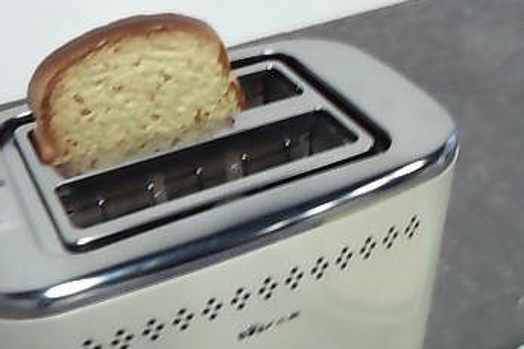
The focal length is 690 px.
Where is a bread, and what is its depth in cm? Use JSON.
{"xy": [142, 85], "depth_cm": 33.5}
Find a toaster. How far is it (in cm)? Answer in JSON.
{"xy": [108, 293], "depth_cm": 27.1}
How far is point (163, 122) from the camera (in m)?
0.349
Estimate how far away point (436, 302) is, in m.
0.490
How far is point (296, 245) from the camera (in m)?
0.295
